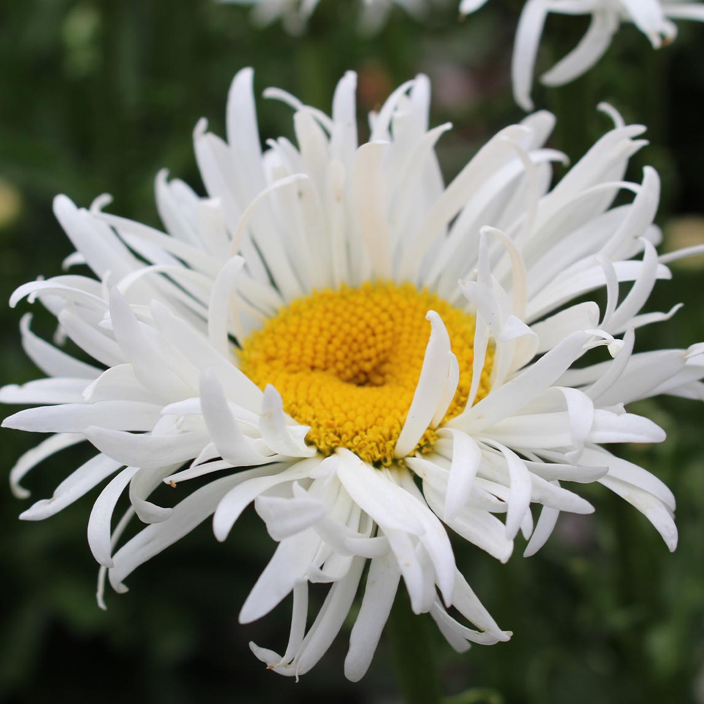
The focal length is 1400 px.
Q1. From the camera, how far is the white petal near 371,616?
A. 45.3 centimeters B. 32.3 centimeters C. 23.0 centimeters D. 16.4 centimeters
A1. D. 16.4 centimeters

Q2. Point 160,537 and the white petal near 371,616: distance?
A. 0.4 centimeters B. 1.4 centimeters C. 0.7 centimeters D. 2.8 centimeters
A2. D. 2.8 centimeters

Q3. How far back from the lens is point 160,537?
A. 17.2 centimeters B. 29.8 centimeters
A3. A. 17.2 centimeters

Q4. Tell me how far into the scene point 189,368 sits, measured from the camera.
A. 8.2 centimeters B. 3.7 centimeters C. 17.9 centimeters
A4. C. 17.9 centimeters

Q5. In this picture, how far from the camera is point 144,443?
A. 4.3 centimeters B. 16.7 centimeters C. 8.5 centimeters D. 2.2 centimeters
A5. B. 16.7 centimeters

